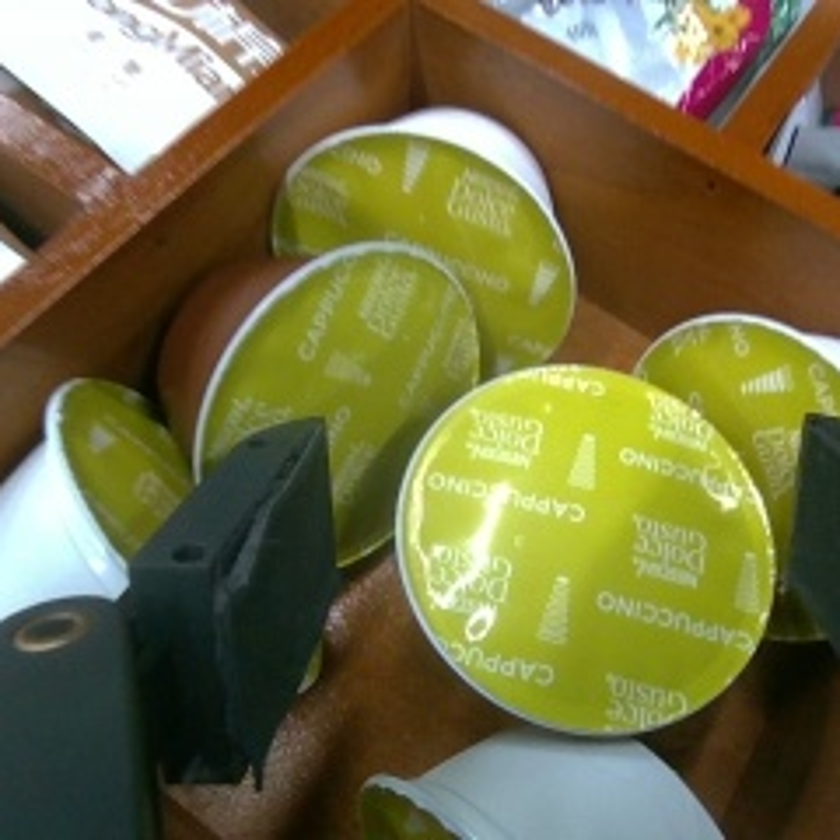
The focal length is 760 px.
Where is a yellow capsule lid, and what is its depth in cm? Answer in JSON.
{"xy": [586, 544], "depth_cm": 10.4}
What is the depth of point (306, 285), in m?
0.101
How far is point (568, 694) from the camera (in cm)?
9.5
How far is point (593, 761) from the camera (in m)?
0.093
